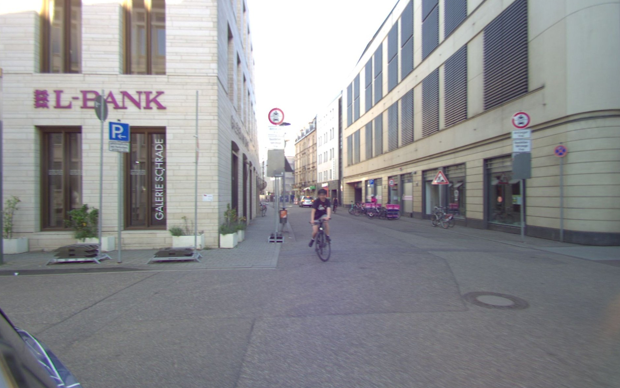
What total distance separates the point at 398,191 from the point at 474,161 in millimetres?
13349

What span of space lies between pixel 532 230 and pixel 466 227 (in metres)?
5.02

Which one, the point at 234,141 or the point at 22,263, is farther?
the point at 234,141

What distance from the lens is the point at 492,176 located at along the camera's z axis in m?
16.3

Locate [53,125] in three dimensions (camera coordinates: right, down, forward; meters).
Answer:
(-7.41, -1.92, 9.37)

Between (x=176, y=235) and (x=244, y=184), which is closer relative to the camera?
(x=176, y=235)

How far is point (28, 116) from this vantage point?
9.31m

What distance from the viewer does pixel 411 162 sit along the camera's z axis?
1010 inches

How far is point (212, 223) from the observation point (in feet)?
31.6

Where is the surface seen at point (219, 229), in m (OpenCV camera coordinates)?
(-2.72, 1.03, 9.78)

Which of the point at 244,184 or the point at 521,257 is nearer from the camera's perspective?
the point at 521,257

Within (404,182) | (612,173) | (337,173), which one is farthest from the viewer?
(337,173)

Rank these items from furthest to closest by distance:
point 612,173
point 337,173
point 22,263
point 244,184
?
1. point 337,173
2. point 244,184
3. point 612,173
4. point 22,263

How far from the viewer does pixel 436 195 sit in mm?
24588

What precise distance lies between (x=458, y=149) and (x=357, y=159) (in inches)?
918

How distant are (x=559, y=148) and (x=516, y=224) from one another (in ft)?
14.1

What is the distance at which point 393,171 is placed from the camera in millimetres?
29660

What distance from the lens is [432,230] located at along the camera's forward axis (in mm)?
17148

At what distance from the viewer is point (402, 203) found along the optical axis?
27932 mm

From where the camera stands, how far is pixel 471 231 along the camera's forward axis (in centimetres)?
1587

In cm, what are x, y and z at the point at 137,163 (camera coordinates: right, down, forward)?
(-708, -121, 1337)

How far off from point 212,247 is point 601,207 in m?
12.3

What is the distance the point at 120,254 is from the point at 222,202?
3.13 m
